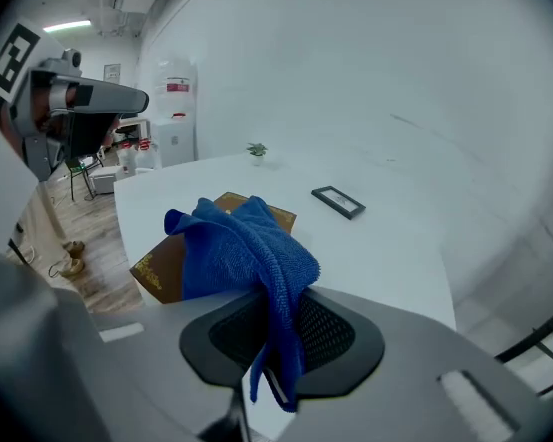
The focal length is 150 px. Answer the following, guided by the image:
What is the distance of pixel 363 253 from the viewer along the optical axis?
0.304 m

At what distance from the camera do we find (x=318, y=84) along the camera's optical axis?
0.402 meters

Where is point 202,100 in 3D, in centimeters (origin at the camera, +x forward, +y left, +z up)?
(83.5, 54.5, 84.5)

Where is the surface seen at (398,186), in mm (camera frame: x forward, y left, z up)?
(394, -397, 109)

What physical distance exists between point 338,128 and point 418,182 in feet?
1.057

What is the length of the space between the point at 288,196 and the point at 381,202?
1.089 feet

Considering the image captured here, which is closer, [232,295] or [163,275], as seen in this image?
[232,295]

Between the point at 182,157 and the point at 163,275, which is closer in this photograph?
the point at 163,275

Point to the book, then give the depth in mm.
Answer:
[161,260], 161 mm

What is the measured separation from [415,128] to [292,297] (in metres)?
0.540

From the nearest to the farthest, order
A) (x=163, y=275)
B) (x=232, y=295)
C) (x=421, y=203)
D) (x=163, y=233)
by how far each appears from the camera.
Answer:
(x=232, y=295) → (x=163, y=275) → (x=163, y=233) → (x=421, y=203)

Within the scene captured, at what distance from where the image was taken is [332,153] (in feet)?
1.621

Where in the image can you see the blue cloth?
(241, 247)

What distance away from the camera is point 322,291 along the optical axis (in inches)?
3.61

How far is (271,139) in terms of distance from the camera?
63.4cm

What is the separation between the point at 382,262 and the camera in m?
0.290

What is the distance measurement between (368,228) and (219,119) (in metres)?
0.993

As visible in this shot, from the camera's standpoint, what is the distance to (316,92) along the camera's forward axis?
42.2 cm

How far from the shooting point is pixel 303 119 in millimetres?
502
